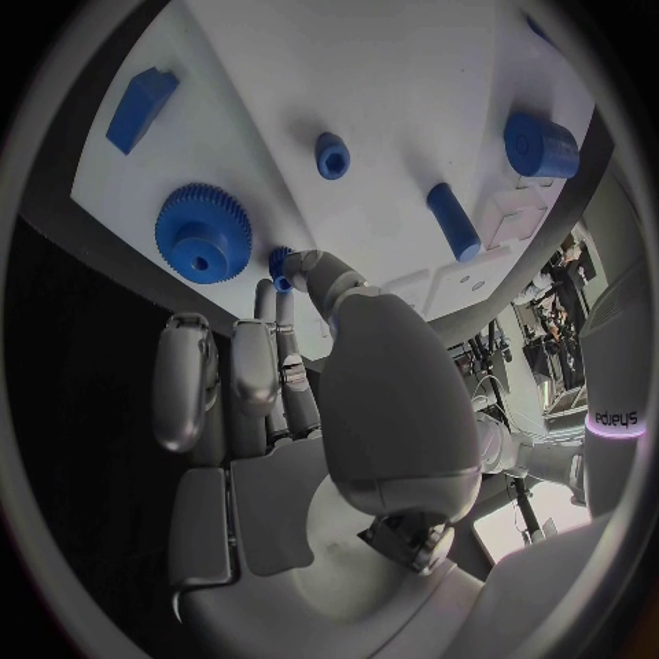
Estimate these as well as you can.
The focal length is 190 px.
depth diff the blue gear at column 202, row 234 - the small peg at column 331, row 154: 22 millimeters
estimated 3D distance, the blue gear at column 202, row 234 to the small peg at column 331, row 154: 70 millimeters
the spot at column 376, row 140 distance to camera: 63 millimeters
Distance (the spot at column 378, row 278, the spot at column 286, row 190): 111 millimeters
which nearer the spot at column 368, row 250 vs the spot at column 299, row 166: the spot at column 299, row 166
